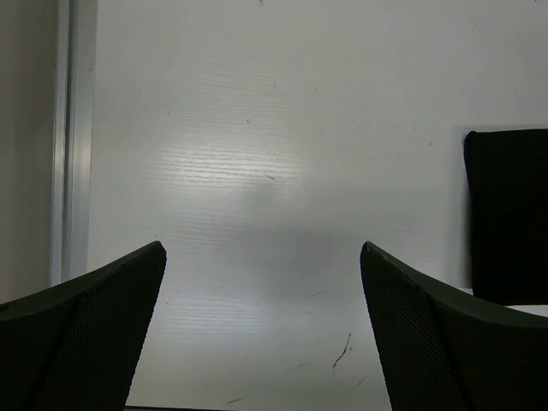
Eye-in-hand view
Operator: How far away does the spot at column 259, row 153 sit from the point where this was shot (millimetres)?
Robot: 330 millimetres
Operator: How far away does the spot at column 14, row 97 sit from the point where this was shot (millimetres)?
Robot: 314 millimetres
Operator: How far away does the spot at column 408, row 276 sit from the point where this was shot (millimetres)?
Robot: 100 millimetres
